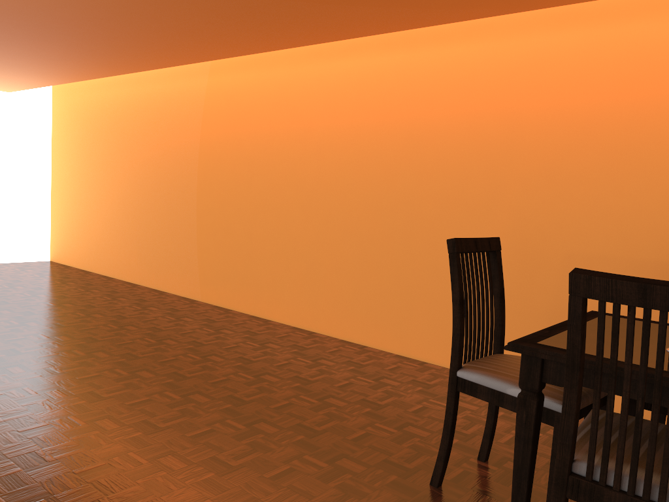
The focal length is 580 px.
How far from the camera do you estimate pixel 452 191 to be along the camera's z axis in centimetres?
312

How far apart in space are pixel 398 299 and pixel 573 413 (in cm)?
221

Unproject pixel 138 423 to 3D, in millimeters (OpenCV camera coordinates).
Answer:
(-746, 656, 2209)

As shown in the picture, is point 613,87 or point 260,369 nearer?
point 613,87

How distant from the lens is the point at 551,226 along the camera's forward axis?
279 cm

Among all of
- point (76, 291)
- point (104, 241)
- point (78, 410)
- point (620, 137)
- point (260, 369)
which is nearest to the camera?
point (78, 410)

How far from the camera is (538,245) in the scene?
9.30 ft

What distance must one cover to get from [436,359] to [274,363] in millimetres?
899

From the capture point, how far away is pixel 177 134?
4.70 m

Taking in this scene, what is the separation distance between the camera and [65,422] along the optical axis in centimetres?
217

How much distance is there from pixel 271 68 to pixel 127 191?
6.62ft

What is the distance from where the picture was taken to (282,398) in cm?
257

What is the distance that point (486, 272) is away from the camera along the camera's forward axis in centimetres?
194

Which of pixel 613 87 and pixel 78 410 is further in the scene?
pixel 613 87

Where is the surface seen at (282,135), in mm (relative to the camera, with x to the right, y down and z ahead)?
(-353, -783, 3934)

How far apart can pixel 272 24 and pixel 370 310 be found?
5.58 feet

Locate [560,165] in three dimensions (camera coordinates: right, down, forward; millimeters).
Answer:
(1074, -405, 2750)

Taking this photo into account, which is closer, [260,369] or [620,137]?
[620,137]

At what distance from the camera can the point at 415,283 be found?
10.8 ft

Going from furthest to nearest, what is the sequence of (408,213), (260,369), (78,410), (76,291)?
(76,291) → (408,213) → (260,369) → (78,410)

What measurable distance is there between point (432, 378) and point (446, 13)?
1.75m

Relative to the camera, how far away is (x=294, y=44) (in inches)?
125

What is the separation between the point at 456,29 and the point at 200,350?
2227mm
